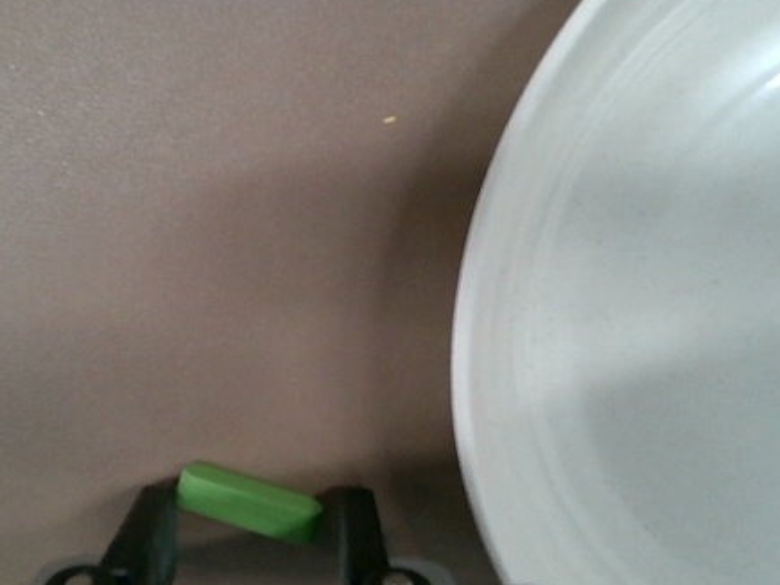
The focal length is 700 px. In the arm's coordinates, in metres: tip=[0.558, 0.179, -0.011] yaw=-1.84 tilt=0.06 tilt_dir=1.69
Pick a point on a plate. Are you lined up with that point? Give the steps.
Plate: pixel (666, 327)
Spot straight below the gripper: (260, 530)
Offset right in the picture: about 0.085 m
Offset up in the picture: about 0.052 m
Picture right, in the arm's axes = (cos(yaw), sin(yaw)) = (cos(-1.84), sin(-1.84)) = (-0.266, -0.964)
Picture up, in the arm's axes = (-sin(yaw), cos(yaw)) = (0.964, -0.266)
Move = offset right * picture right + offset up * picture up = 0.085 * (-0.266, -0.964) + 0.052 * (0.964, -0.266) = (0.028, -0.096) m
New position = tip + move = (0.558, 0.179) + (0.028, -0.096) = (0.586, 0.083) m
Distance to move = sqrt(0.028^2 + (-0.096)^2) = 0.100 m
Lined up (within 0.02 m)? 0.100 >= 0.02, so no
